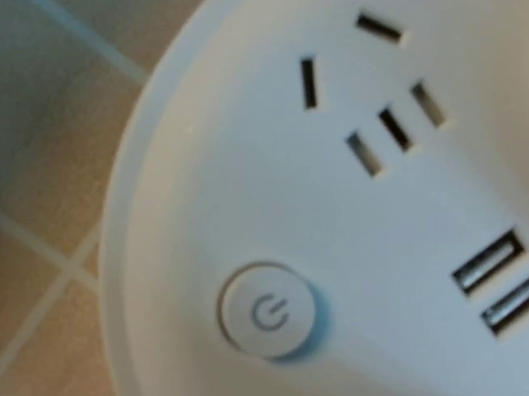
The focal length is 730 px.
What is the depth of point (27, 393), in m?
0.151
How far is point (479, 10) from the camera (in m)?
0.115
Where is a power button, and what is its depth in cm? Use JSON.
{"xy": [269, 311], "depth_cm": 11.8}
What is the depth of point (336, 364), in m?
0.121
